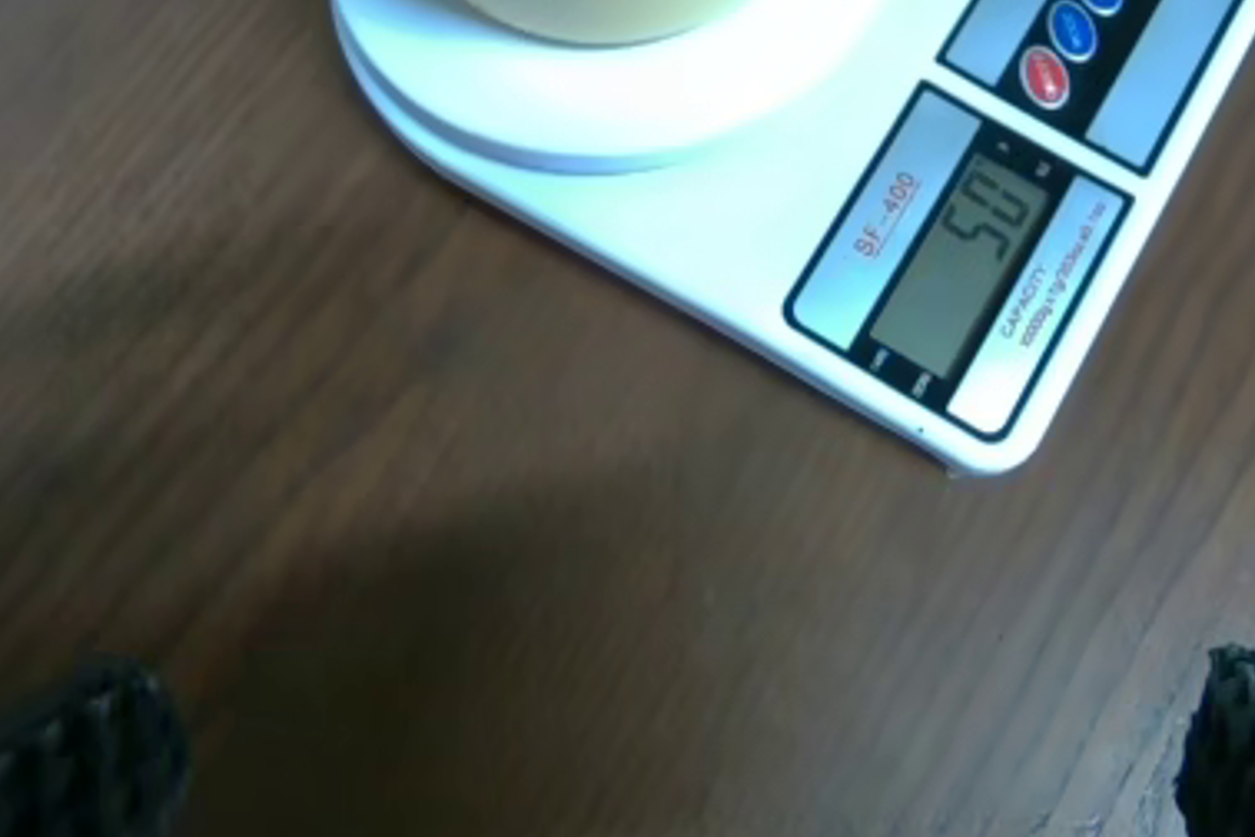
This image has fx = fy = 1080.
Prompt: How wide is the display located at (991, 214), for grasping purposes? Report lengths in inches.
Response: Something like 0.8 inches.

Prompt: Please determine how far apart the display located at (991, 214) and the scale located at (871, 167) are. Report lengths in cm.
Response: It's about 2.9 centimeters.

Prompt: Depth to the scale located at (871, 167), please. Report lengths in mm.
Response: Looks like 247 millimeters.

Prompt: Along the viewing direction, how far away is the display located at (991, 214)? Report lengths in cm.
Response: I'd say 24.3 centimeters.

